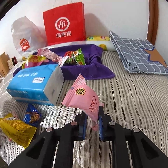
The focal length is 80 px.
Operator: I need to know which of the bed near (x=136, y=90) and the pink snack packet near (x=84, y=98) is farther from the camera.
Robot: bed
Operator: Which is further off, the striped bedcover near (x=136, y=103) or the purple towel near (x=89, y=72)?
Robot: purple towel
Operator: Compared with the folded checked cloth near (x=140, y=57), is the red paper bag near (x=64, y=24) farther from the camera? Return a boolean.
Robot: True
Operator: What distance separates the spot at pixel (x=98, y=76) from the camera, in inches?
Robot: 8.2
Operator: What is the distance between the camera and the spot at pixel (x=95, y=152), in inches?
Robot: 3.5
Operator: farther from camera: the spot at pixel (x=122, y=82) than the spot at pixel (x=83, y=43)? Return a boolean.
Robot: False
